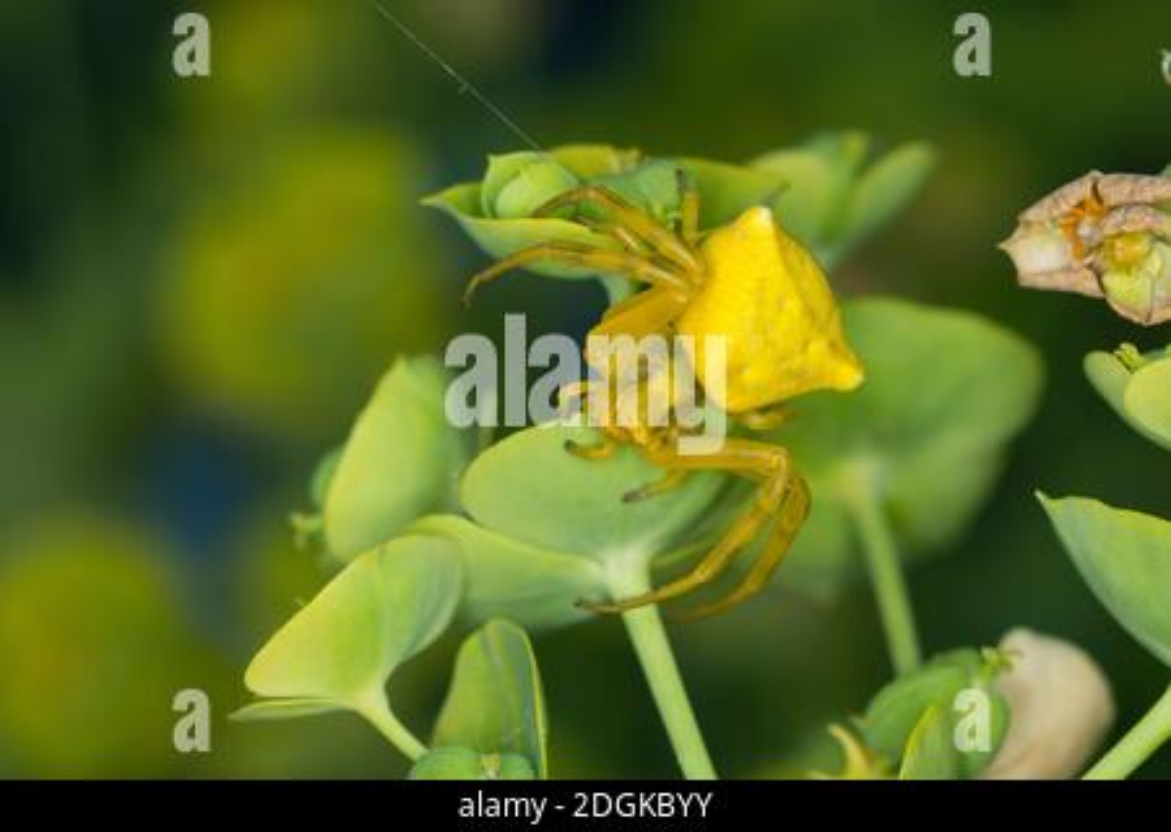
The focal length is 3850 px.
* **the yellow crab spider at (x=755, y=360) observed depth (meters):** 0.132
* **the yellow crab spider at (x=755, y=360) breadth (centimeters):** 0.9
